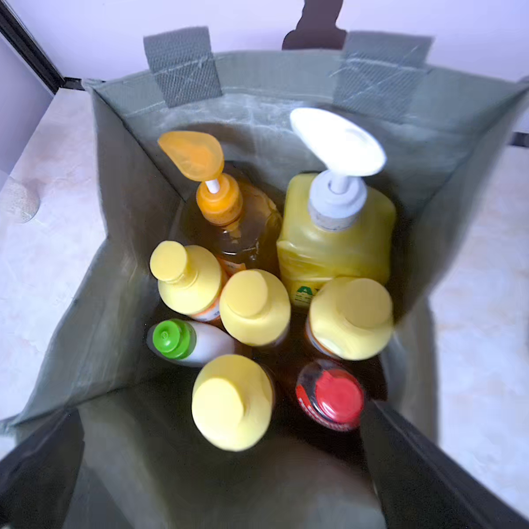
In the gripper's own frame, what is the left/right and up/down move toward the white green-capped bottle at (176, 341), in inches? The gripper should go 1.4 in to the left and 2.7 in down.
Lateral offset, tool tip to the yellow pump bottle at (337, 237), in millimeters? Maybe 77 mm to the right.
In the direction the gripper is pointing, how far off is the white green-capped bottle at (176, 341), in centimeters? Roughly 11.2 cm.
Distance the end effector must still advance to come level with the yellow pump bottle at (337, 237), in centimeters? Roughly 12.5 cm ahead of the tips.
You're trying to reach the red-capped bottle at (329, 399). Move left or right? Right, no doubt.
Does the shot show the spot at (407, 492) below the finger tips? Yes.
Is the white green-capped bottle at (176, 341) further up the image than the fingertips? Yes.
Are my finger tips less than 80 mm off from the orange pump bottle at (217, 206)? No.
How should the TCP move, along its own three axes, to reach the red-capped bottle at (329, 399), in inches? Using the gripper's own axes, the move from the fingertips to the red-capped bottle at (329, 399) is 2.7 in to the right, 3.0 in down and 2.8 in forward.
